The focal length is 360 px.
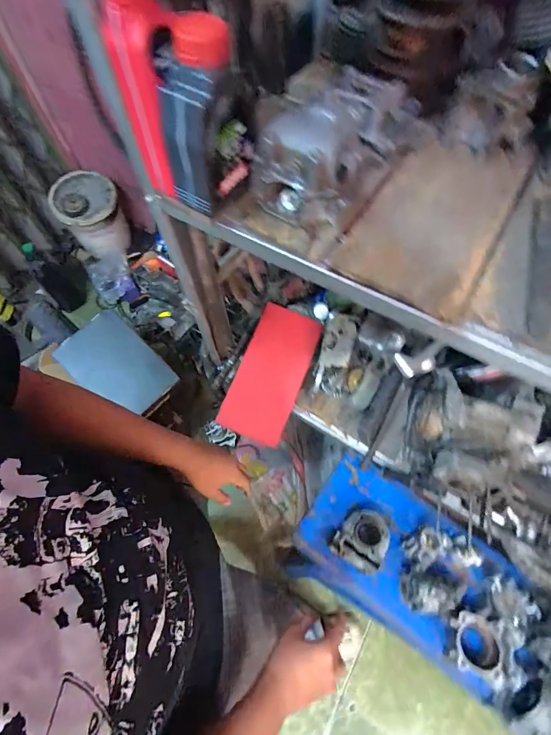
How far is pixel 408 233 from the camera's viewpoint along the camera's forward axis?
45.9 cm

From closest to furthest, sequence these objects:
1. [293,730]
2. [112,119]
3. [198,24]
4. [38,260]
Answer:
[198,24] < [112,119] < [293,730] < [38,260]

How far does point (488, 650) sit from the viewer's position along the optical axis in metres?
0.74

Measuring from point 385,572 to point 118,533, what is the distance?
74.7cm

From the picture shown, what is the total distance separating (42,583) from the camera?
9.63 inches

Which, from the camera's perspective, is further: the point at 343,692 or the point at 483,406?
the point at 343,692

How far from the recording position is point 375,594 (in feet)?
2.76

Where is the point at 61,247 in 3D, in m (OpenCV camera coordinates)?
(-1.140, -0.641, 1.867)

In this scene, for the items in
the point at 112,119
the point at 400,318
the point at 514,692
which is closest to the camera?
the point at 400,318

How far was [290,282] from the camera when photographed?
102.3cm

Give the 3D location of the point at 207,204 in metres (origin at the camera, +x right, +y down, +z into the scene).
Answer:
(-0.091, -0.219, 0.473)

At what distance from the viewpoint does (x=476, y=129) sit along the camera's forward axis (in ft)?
1.76

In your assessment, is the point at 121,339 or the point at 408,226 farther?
the point at 121,339

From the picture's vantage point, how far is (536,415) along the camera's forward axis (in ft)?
2.42

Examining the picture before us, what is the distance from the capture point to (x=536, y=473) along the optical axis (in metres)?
0.90

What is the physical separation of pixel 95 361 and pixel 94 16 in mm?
903

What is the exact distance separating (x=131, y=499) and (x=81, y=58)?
55.9 cm

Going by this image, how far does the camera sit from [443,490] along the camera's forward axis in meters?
0.78

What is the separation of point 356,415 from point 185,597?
2.240 ft

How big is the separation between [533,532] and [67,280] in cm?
189.5

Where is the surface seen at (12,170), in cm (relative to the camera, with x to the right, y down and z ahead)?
(-122.9, -92.4, 162.8)

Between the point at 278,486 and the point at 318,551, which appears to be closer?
the point at 318,551

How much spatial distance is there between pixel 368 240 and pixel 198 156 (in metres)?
0.24
